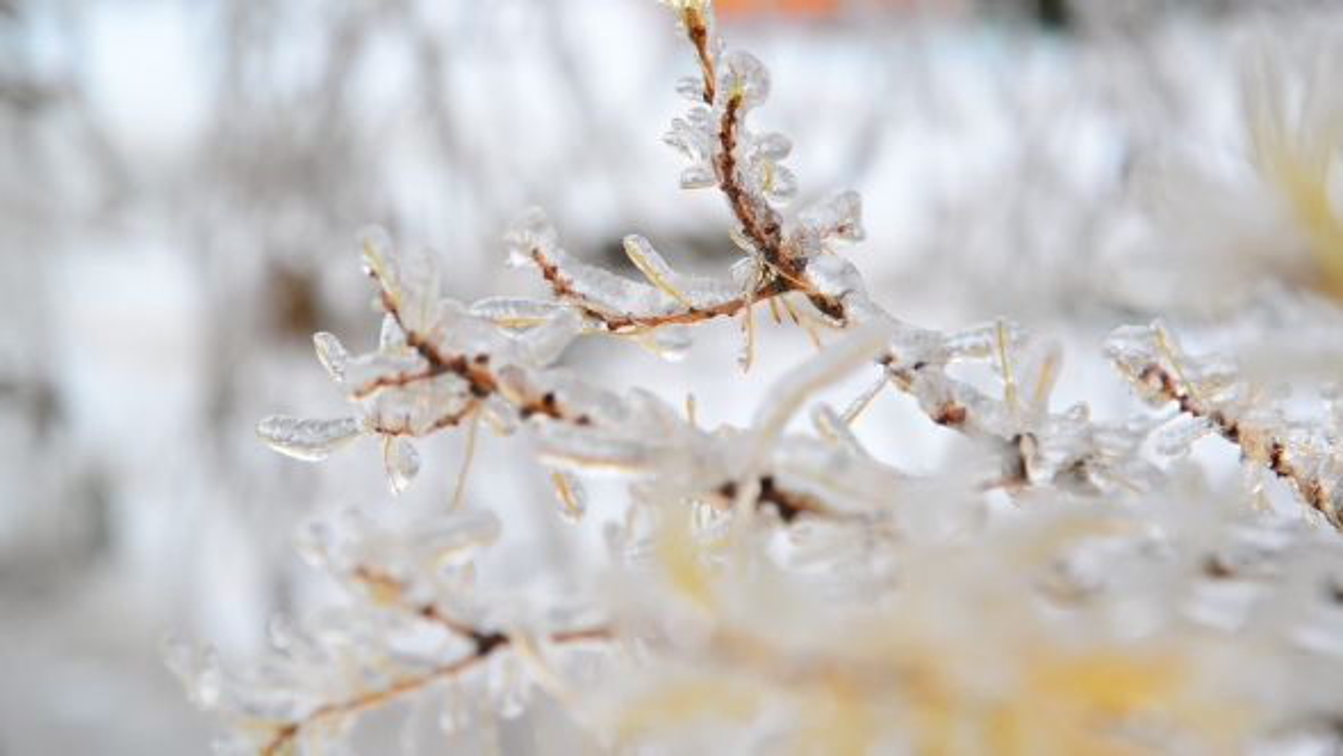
Where along the depth axis is the spot at pixel <859, 531>, counting from the camera? Reply in plain English.
The depth is 26.7 centimeters.
Where along the depth axis is the small ice bead near <308, 436>, counting from the camera? Reply in plain English.
The depth is 30.8 centimeters.
Where along the depth axis is the spot at pixel <435, 372>, counting from the camera? Reply in plain English.
The depth is 29.1 centimeters.
Where along the depth axis is the spot at pixel <1004, 572>, counting from the camera? Reply in plain English.
The depth is 23.3 centimeters.
